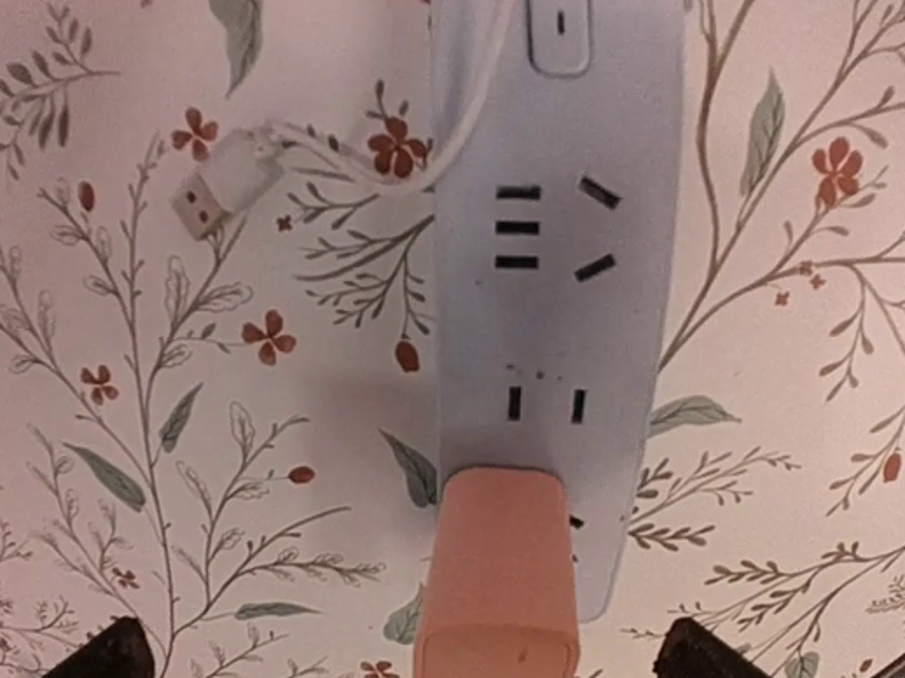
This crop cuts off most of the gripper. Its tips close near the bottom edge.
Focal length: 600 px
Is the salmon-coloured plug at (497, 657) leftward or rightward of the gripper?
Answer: Right.
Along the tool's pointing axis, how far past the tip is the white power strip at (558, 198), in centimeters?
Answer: 3.9 cm.
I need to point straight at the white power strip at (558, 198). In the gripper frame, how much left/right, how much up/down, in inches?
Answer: To center the white power strip at (558, 198) on the tool axis, the gripper moves 1.0 in to the right and 2.8 in up.
